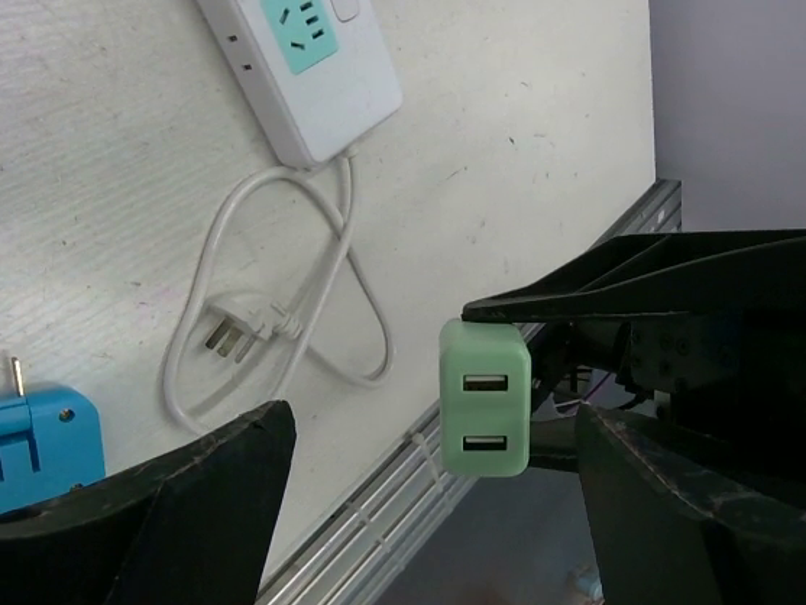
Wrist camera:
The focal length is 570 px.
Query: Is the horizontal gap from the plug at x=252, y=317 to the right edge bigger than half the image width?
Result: Yes
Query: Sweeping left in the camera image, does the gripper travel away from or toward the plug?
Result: Toward
